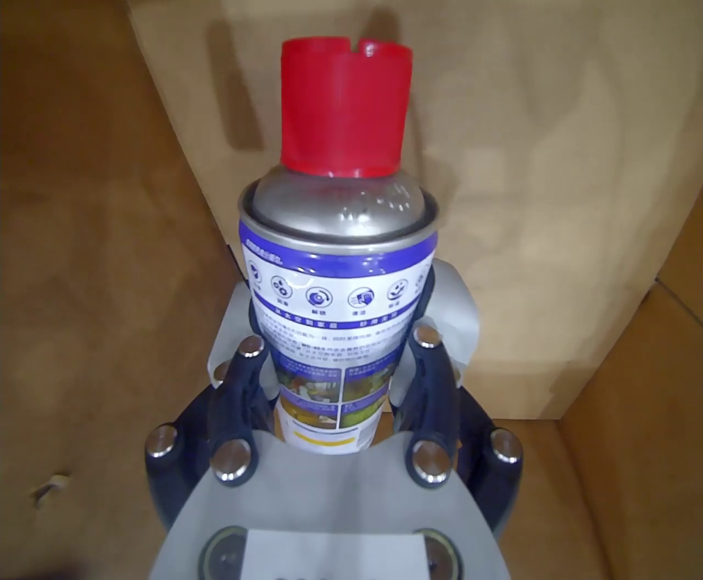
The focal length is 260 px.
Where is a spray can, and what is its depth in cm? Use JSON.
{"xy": [338, 232], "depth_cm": 6.3}
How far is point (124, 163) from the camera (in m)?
0.086
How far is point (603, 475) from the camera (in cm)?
14.5
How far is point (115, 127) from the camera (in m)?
0.082
